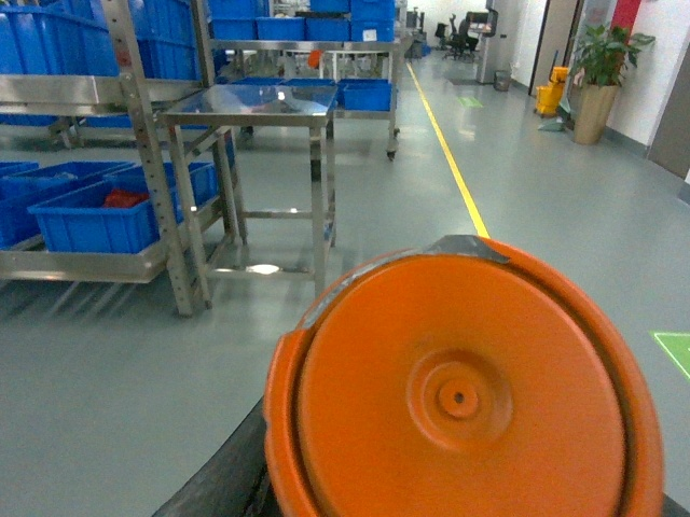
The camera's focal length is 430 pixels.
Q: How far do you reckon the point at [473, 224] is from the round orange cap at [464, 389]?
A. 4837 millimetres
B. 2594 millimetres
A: B
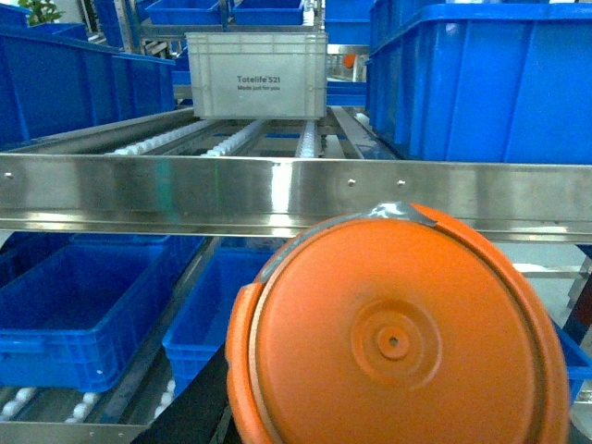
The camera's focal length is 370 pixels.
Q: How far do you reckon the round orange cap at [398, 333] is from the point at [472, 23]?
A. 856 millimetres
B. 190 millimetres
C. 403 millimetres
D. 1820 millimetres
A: C
